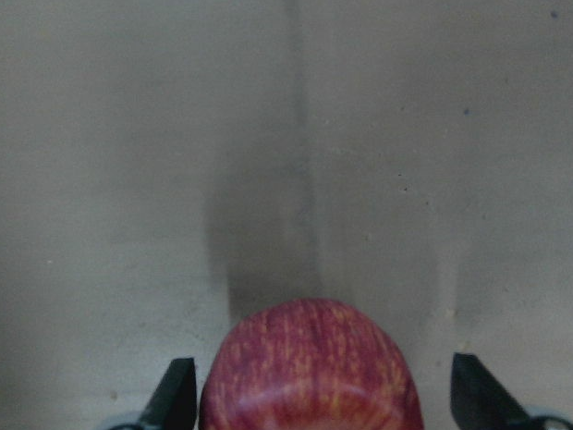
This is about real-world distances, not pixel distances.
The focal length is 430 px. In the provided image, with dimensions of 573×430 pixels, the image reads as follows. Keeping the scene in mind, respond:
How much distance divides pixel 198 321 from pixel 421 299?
0.283 feet

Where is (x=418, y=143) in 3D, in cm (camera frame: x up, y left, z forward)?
(2.6, -4.9, 15.9)

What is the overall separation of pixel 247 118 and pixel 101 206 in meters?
0.07

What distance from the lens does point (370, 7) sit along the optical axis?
156 millimetres

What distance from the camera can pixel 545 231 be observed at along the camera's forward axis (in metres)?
0.16

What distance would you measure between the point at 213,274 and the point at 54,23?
112 mm

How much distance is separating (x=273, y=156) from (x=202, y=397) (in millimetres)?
86

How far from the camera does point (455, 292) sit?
0.534ft

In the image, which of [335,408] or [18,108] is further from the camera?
[18,108]

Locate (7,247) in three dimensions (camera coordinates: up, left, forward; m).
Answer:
(-0.013, 0.109, 0.168)

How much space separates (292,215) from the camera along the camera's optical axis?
16.3 cm

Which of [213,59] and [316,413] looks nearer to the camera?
[316,413]

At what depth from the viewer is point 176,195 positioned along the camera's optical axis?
164 millimetres

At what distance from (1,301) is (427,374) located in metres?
0.17

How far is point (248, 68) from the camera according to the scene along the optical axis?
160 mm

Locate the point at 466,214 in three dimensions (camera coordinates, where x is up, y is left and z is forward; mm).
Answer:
(0, -67, 160)

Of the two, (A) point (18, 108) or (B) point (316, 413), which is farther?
(A) point (18, 108)

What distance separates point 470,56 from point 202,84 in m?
0.10

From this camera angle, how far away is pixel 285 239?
16.4 centimetres

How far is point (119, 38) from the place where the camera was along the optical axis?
161 millimetres

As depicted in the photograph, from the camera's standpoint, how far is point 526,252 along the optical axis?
16.1 cm
